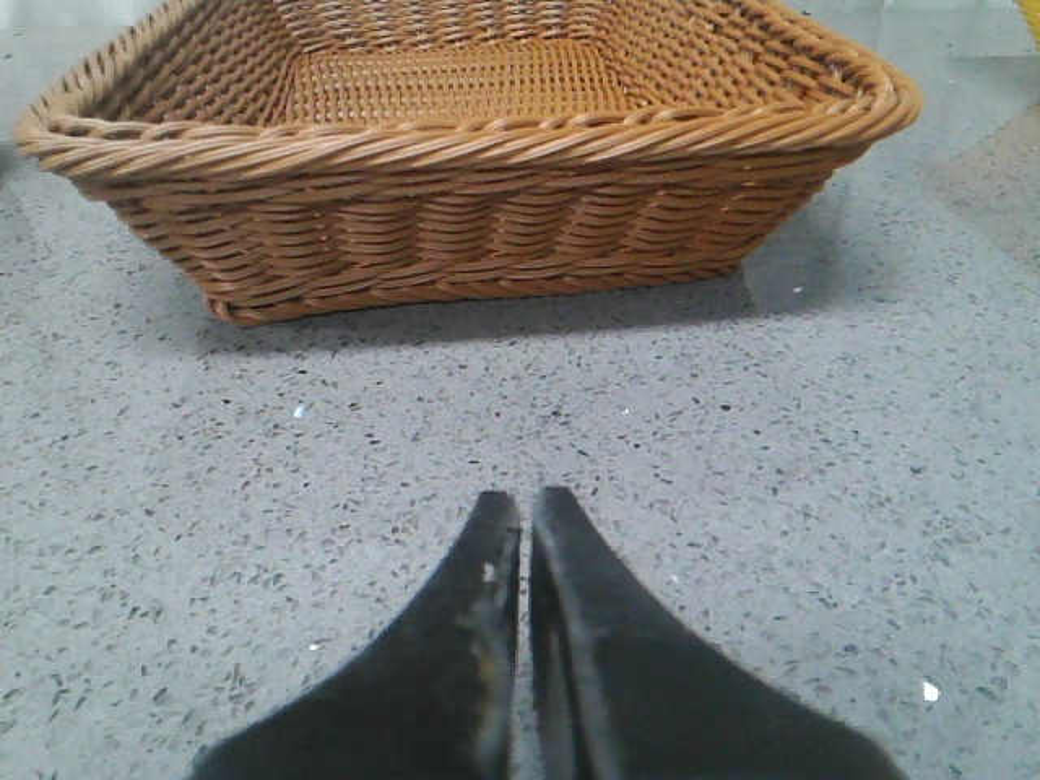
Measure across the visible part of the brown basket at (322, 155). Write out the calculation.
True size ≈ 20.3 cm
Edges: (41, 161), (849, 161)
Apparent size = 849 - 41 = 808 px
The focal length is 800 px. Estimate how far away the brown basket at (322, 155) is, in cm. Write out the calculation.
Distance from the camera = focal length × true size / apparent size = 800 × 20.3 / 808 = 20.1 cm
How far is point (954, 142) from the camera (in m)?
0.37
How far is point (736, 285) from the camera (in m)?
0.27
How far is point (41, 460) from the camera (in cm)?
19.9
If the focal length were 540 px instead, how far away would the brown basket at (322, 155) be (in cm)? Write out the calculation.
Distance from the camera = focal length × true size / apparent size = 540 × 20.3 / 808 = 13.6 cm
